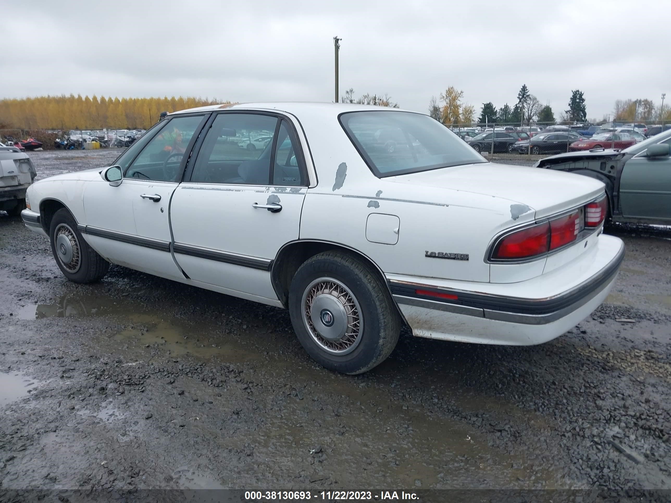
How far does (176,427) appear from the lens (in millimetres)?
2678

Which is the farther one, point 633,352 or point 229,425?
point 633,352

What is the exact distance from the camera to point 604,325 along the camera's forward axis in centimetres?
389

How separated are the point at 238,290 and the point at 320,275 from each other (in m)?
0.80

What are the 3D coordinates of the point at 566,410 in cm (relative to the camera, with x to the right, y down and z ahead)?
(121, 83, 277)

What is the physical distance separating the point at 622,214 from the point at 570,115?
6223 centimetres

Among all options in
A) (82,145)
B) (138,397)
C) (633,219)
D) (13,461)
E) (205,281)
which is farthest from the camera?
(82,145)

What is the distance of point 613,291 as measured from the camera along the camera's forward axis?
15.2 ft

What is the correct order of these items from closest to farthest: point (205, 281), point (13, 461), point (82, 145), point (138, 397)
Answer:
point (13, 461)
point (138, 397)
point (205, 281)
point (82, 145)

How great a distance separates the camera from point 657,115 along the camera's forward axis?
6819 cm

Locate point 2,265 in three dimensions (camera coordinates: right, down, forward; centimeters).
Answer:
(-372, 16, 589)

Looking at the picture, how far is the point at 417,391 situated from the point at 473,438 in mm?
500

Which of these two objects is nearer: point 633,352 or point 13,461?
point 13,461

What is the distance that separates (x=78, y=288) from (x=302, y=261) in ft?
9.01

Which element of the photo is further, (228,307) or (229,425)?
(228,307)

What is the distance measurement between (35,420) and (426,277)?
7.11 ft

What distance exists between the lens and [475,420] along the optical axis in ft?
8.86

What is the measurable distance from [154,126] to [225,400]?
95.0 inches

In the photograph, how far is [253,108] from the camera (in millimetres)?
3619

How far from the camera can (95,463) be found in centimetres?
241

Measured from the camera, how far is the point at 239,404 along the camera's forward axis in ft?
9.46

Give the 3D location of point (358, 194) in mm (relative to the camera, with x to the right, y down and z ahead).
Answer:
(122, -311, 2865)

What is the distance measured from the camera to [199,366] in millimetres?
3340
